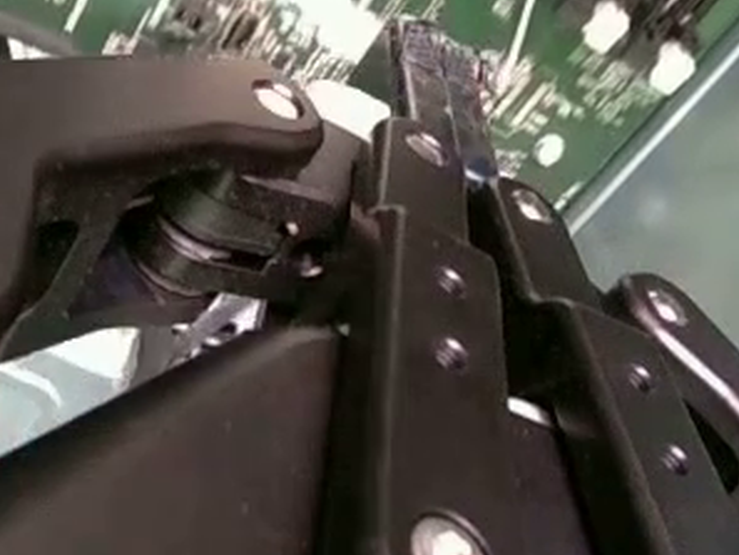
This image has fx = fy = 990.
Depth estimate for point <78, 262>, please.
around 10.0 centimetres
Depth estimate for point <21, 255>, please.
around 7.5 centimetres
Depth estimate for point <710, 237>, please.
around 22.3 centimetres
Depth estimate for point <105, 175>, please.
around 9.4 centimetres
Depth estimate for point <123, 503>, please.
around 6.6 centimetres
